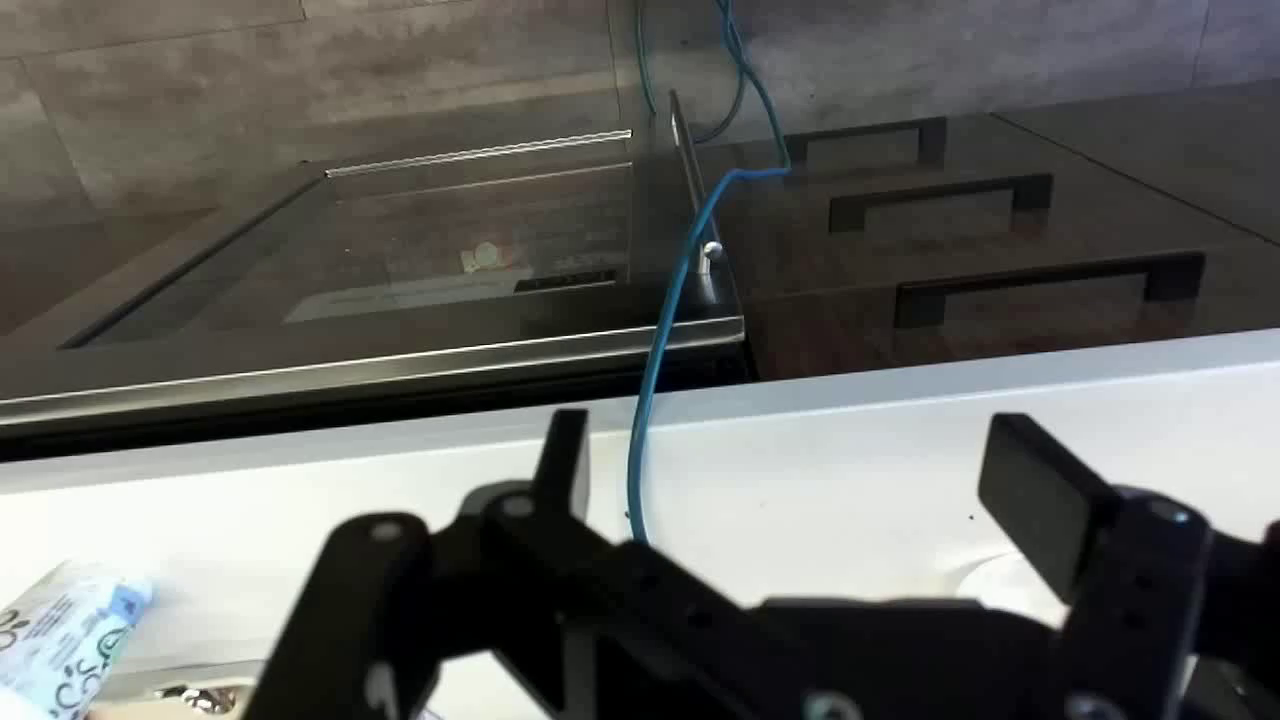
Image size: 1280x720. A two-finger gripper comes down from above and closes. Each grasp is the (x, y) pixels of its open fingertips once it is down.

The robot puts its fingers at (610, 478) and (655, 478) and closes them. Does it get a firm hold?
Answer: Yes

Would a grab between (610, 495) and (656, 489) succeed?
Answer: Yes

